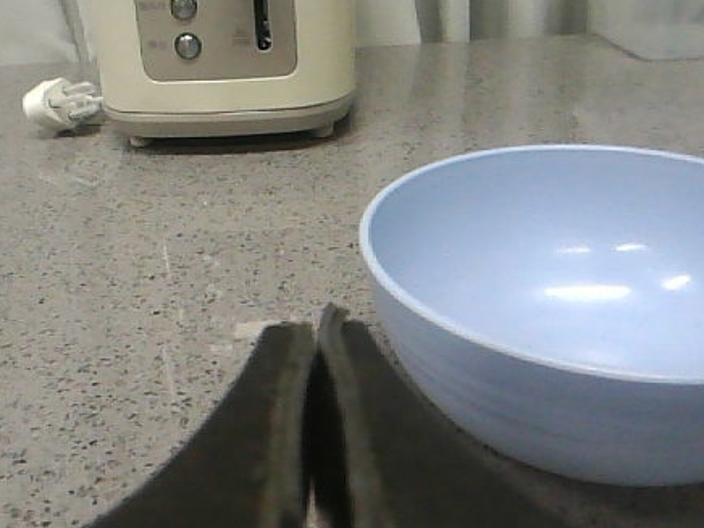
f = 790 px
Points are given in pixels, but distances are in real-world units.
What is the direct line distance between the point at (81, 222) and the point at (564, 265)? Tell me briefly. Just about 219 mm.
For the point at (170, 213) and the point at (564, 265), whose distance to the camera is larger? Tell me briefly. The point at (170, 213), I'd say.
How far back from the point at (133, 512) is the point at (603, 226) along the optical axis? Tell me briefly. Just about 209 mm.
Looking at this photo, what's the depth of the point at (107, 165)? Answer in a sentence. It's 431 mm away.
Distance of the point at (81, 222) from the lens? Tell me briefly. Maybe 367 mm.
